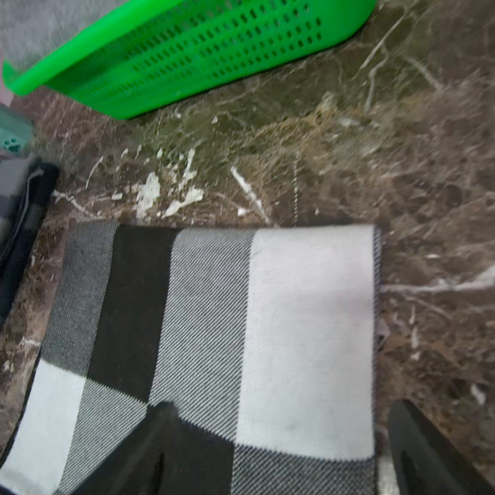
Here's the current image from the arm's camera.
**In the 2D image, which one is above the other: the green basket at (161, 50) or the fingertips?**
The green basket at (161, 50).

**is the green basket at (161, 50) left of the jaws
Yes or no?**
Yes.

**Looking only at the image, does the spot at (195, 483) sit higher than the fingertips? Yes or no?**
No.

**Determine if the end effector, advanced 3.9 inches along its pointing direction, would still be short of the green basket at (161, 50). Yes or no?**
Yes.

